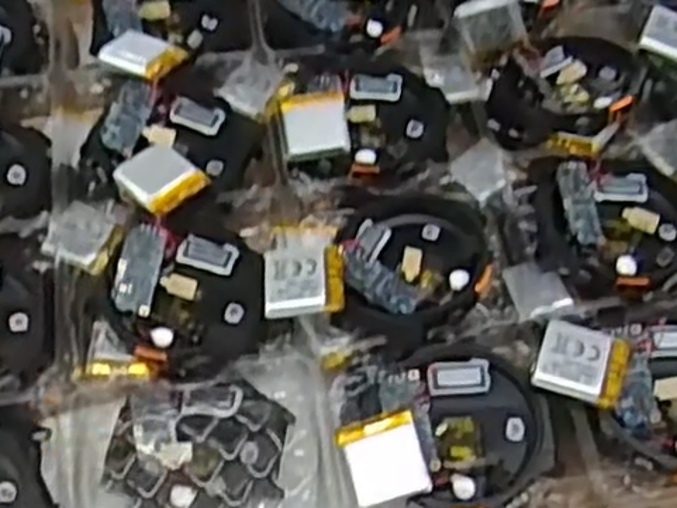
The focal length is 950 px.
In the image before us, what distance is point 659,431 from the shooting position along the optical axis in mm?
265

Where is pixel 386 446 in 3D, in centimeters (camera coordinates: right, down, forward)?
(1.3, 5.2, 25.4)

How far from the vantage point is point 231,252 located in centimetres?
29.9

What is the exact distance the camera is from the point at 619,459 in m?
0.27

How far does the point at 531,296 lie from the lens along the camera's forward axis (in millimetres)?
297

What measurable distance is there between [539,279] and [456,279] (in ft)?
0.11

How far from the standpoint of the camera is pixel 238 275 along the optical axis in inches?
11.69

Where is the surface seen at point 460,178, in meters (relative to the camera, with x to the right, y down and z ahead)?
(0.042, -0.026, 0.324)

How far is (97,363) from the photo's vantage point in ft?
0.93

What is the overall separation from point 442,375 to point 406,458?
30mm

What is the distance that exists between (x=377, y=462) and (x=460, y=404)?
0.106 ft

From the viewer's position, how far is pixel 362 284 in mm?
279

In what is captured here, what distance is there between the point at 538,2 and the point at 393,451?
7.20 inches

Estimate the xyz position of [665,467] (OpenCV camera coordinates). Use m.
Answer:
(0.090, 0.059, 0.257)

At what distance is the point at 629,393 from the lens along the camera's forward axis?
269 millimetres

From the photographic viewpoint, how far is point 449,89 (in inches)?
13.36
